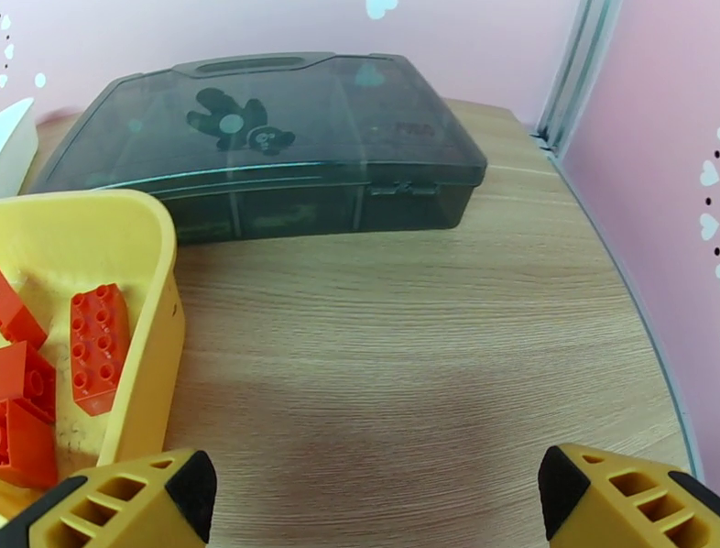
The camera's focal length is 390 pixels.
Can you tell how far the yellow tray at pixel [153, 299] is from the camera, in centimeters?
12.1 centimeters
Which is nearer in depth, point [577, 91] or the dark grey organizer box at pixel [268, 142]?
the dark grey organizer box at pixel [268, 142]
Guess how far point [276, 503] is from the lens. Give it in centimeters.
13.7 centimeters
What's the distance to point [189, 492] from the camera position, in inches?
3.0 inches
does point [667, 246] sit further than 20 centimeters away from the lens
yes
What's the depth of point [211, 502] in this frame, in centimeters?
8.7 centimeters
